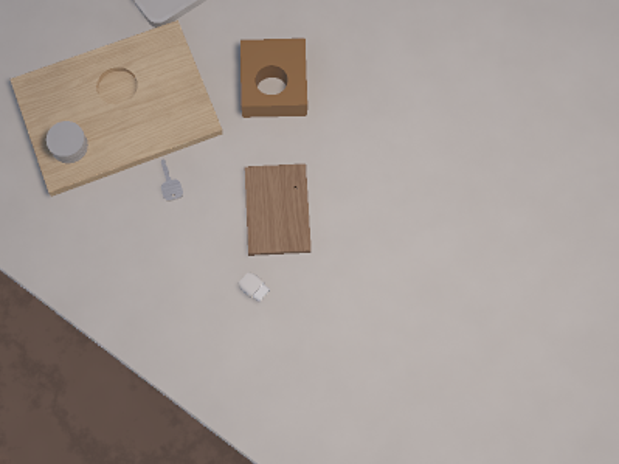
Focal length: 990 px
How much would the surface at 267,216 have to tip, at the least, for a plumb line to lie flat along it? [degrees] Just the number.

90

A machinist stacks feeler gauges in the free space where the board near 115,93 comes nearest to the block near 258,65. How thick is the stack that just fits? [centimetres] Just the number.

3

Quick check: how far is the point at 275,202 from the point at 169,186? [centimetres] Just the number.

12

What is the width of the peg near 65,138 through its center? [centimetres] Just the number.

4

